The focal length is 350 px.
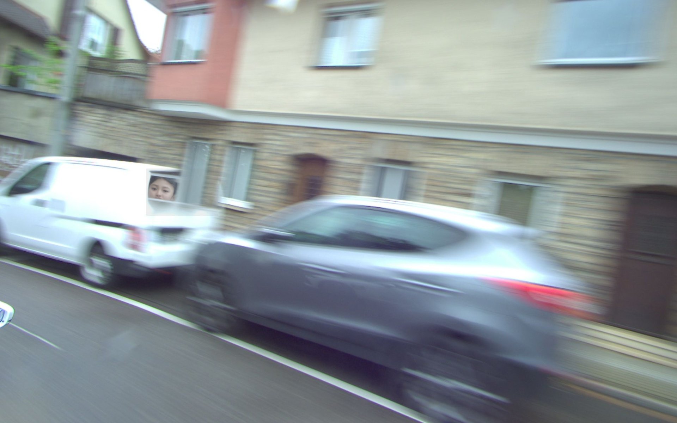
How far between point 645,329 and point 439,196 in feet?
11.6

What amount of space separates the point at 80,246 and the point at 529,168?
277 inches

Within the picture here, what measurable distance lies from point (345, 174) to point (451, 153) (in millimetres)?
2115

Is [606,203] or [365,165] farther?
[365,165]

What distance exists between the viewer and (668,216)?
5093 millimetres

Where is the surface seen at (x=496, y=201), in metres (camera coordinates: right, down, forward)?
(2.75, -0.34, 6.10)

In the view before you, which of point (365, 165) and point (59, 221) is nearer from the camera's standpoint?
point (59, 221)

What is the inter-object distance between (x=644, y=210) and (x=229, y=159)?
8.34 m

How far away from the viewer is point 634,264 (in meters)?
5.26

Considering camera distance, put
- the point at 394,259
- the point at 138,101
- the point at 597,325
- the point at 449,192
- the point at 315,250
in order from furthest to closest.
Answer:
the point at 138,101
the point at 449,192
the point at 597,325
the point at 315,250
the point at 394,259

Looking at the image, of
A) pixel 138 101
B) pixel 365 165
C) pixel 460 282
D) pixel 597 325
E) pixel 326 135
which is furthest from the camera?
pixel 138 101

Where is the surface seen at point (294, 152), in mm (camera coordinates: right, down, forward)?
(-1022, -1476, 7758)

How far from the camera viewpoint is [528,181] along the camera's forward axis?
5.87 meters

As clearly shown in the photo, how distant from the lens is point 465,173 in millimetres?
6107

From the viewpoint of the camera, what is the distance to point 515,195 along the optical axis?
602cm

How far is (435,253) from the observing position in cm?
283

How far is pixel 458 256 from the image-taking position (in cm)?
277

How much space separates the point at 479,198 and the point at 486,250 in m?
3.56

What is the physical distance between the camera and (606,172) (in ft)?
17.2

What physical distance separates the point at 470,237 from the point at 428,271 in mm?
474

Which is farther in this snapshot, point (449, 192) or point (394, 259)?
point (449, 192)

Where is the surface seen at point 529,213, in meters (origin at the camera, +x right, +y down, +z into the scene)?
(3.22, -0.13, 5.92)

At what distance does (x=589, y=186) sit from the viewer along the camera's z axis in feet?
17.5
